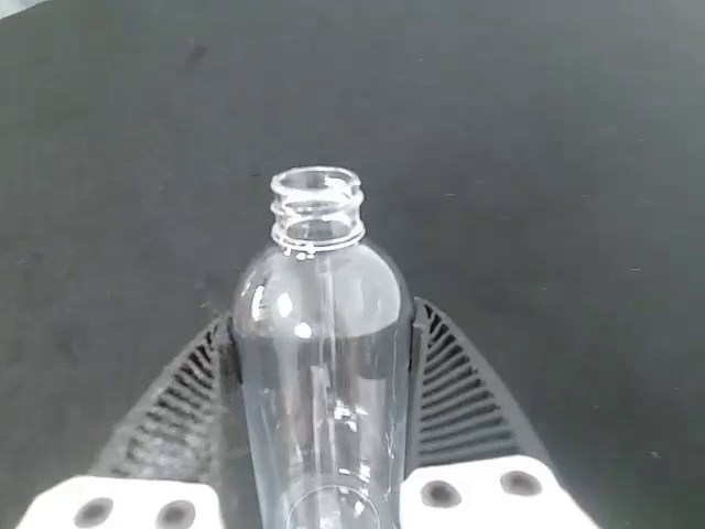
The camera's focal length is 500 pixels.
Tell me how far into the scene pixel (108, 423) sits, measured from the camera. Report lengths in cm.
It's roughly 24.0 cm from the lens.
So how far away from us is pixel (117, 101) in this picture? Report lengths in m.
Looks like 0.309 m.
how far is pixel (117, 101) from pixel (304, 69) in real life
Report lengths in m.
It's about 0.117 m.
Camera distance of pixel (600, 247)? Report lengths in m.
That's 0.255 m.
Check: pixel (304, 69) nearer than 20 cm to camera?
No
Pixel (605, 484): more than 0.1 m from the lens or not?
Yes
